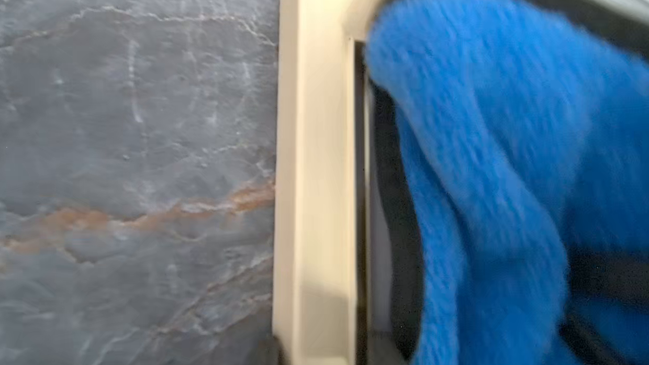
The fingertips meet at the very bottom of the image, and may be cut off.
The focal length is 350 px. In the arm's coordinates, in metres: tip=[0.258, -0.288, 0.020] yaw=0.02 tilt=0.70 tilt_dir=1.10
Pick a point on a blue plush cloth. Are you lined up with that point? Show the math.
Blue plush cloth: at (626, 140)
Where the gripper would land if lowered straight down: (309, 353)
Error right in the image ≈ 0.058 m
Error up in the image ≈ 0.050 m
Image right, in the arm's axes = (cos(yaw), sin(yaw)) = (cos(0.02), sin(0.02)) = (1.000, 0.020)
Image up, in the arm's axes = (-sin(yaw), cos(yaw)) = (-0.020, 1.000)
Move = error right × image right + error up × image up = 0.058 × (1.000, 0.020) + 0.050 × (-0.020, 1.000) = (0.057, 0.051) m
New position = tip + move = (0.258, -0.288) + (0.057, 0.051) = (0.315, -0.237) m
Length of the move = √(0.057² + 0.051²) = 0.076 m
Lined up (within 0.02 m)? 0.076 ≥ 0.02, so no
